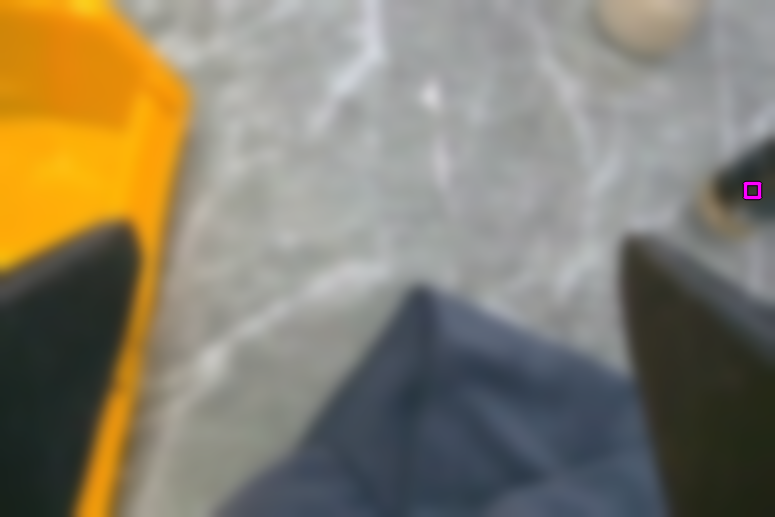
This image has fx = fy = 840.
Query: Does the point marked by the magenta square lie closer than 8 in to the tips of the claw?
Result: no
